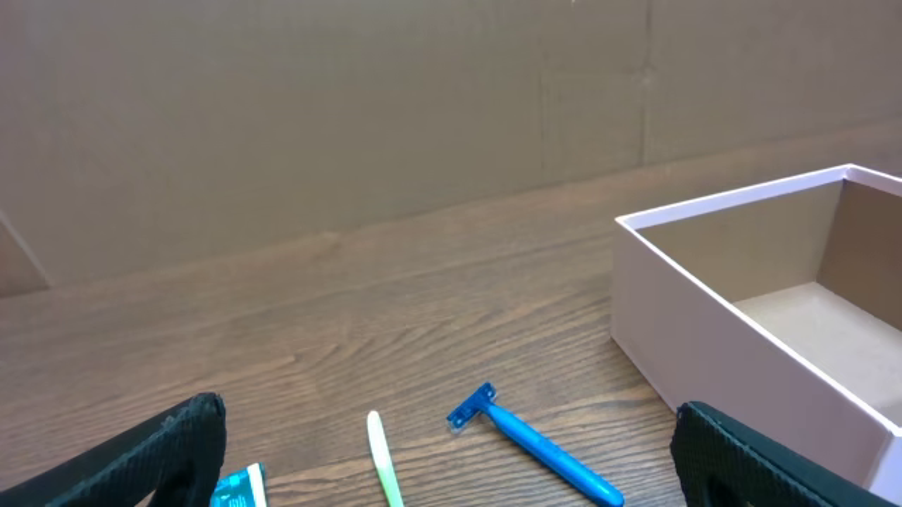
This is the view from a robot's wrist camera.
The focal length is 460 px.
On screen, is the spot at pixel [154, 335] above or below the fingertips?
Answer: Above
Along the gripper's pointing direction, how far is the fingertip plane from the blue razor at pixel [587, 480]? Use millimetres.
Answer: 96 millimetres
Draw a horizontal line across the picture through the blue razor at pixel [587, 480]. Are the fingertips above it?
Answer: Yes
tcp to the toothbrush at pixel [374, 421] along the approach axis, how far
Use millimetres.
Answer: 155 millimetres
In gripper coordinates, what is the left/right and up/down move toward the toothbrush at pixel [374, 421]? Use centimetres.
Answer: Left by 5.2 centimetres; down by 16.3 centimetres
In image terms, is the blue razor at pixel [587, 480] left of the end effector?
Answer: No
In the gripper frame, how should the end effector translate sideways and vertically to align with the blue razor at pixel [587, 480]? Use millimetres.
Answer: Right by 73 millimetres; down by 146 millimetres
